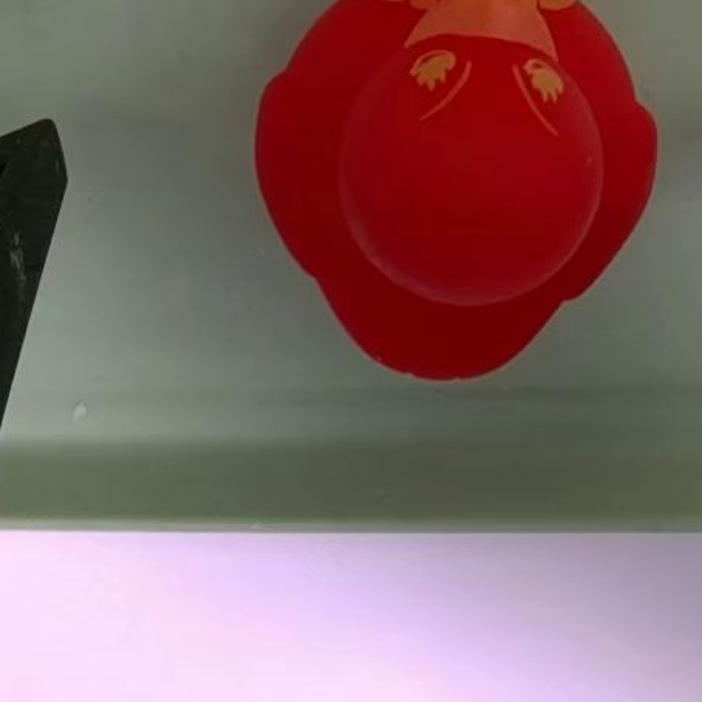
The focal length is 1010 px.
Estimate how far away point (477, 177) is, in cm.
9.0
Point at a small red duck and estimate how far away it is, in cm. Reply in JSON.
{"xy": [453, 150], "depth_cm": 8.9}
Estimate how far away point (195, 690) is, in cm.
19.8
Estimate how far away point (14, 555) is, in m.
0.181
